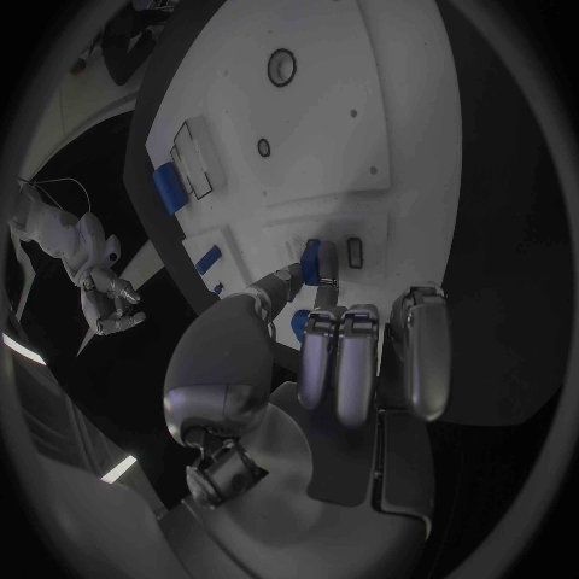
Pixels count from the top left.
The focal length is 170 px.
Measured from the camera, is the spot at pixel column 163, row 273 farther than the spot at pixel column 428, row 274?
Answer: yes
Would the spot at pixel column 390, row 127 be farther from the viewpoint than the spot at pixel column 247, row 200?
Answer: no
How far apart, point to point, are the spot at pixel column 346, row 278 and the board at column 398, row 134? No need to be exact.
Answer: 10 cm
At what distance from the camera does the board at column 398, row 134 appear? No need to be exact.
Answer: 7 cm
